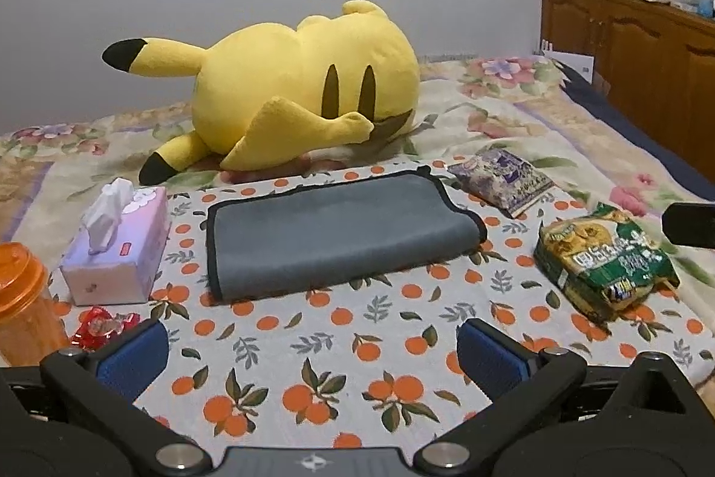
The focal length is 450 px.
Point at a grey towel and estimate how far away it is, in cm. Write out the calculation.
Position in the image: (336, 233)
Opposite edges: (207, 256), (467, 209)
Size in pixels = sqrt((467 - 207)^2 + (256 - 209)^2) = 264 px
Physical size ≈ 31.2 cm
Depth = focal length * physical size / size in pixels = 450 * 31.2 / 264 = 53.2 cm
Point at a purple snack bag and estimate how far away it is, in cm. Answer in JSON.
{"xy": [506, 178], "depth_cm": 56.5}
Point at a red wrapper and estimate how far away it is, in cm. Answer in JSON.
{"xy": [103, 327], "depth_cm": 40.1}
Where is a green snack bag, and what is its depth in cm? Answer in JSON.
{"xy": [602, 263], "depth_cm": 38.8}
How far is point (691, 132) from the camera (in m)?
1.050
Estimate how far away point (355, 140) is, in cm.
70.2
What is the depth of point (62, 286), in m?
0.470
